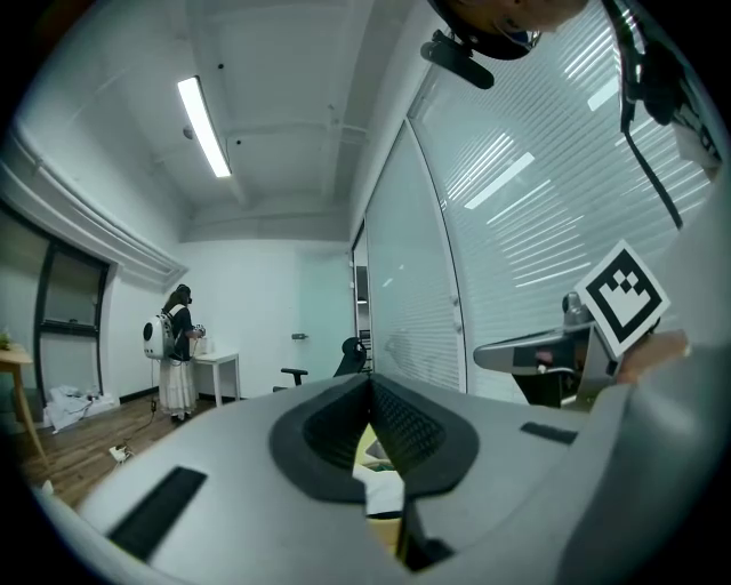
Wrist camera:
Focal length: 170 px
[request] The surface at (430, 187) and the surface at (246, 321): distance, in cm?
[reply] Looks like 227.0 centimetres.
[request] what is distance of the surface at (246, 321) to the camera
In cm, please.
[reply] 186.3 centimetres.
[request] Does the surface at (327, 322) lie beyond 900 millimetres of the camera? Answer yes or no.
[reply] Yes.
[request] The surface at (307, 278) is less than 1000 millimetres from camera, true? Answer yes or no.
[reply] No.
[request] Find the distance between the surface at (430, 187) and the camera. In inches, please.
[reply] Close to 23.8 inches.
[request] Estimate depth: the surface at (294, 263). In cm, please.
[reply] I'd estimate 215.9 centimetres.
